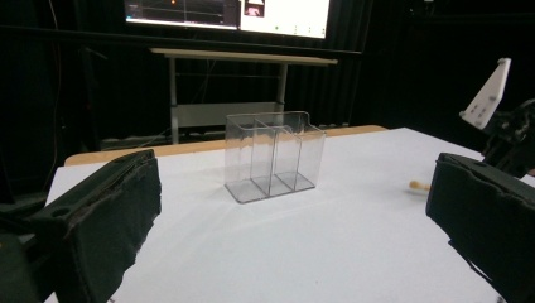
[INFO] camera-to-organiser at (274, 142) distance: 0.339 metres.
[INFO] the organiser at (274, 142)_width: 0.131 metres.
